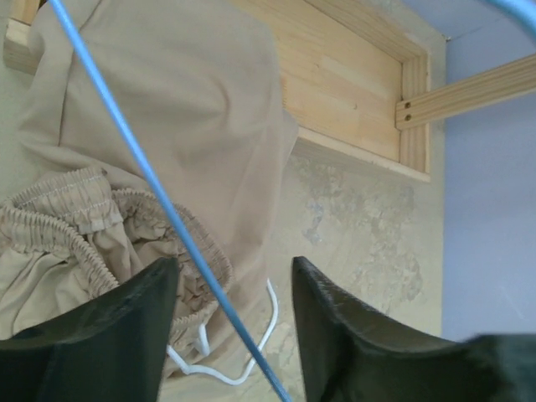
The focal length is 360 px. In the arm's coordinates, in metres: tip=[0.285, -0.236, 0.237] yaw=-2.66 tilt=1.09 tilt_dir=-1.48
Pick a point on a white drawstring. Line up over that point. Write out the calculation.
White drawstring: at (213, 372)
Going straight down, the gripper lands at: (125, 259)
Error right in the image ≈ 0.095 m
Error up in the image ≈ -0.104 m
Image right, in the arm's axes = (cos(yaw), sin(yaw)) = (cos(-2.66), sin(-2.66)) = (-0.886, -0.463)
Image up, in the arm's axes = (-sin(yaw), cos(yaw)) = (0.463, -0.886)
Move = error right × image right + error up × image up = 0.095 × (-0.886, -0.463) + (-0.104) × (0.463, -0.886) = (-0.132, 0.048) m
Goal = tip + move = (0.285, -0.236) + (-0.132, 0.048) = (0.153, -0.188) m
Length of the move = √((-0.132)² + 0.048²) = 0.140 m
Already lined up (within 0.02 m)? 0.140 ≥ 0.02, so no
